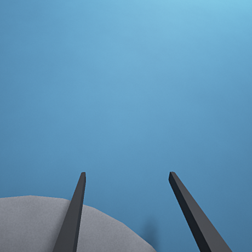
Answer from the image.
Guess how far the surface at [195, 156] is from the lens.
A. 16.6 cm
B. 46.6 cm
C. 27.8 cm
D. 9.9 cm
A. 16.6 cm
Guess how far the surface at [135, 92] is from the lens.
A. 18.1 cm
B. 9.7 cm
A. 18.1 cm
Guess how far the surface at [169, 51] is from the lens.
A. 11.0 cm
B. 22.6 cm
B. 22.6 cm
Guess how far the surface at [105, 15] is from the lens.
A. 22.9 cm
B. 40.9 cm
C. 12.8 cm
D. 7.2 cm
A. 22.9 cm
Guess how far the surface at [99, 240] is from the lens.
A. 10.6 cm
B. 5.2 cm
A. 10.6 cm
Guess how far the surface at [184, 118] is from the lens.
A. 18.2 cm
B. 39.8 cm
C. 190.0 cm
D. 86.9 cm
A. 18.2 cm
